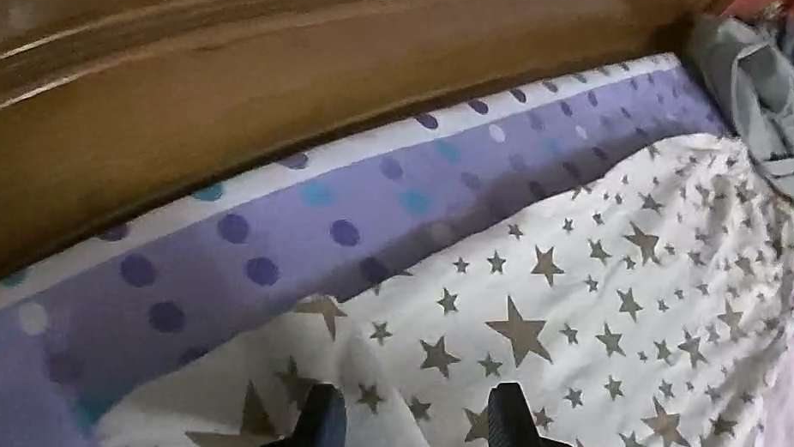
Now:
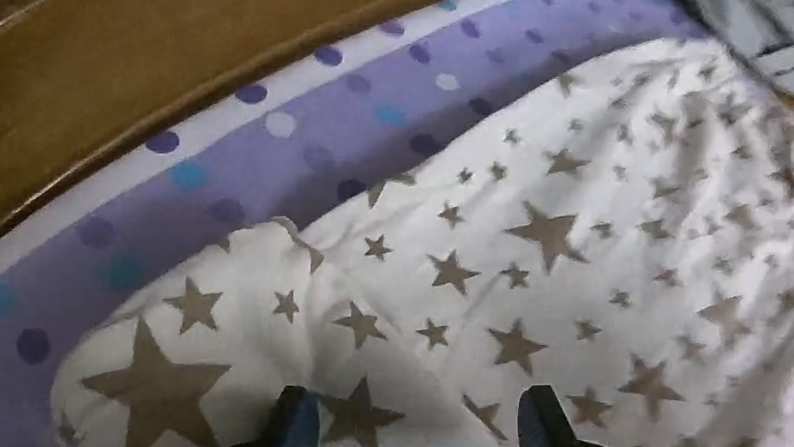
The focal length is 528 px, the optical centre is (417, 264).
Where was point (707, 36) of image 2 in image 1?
[734, 136]
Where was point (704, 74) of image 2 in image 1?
[729, 163]
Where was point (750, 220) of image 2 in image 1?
[750, 267]
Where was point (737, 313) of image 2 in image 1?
[738, 321]
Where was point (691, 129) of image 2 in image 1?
[717, 200]
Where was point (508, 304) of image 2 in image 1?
[625, 275]
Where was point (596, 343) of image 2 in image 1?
[666, 311]
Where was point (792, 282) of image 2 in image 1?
[772, 314]
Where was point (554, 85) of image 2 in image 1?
[645, 153]
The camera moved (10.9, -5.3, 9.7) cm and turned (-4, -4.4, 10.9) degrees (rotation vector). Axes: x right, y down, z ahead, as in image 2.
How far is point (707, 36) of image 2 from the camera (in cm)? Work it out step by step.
Same point in image 1: (734, 136)
Lens distortion: too large to triangulate
Depth by eye ≈ 37.7 cm
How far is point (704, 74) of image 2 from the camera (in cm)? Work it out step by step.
Same point in image 1: (729, 163)
Lens distortion: too large to triangulate
Depth by eye ≈ 30.3 cm
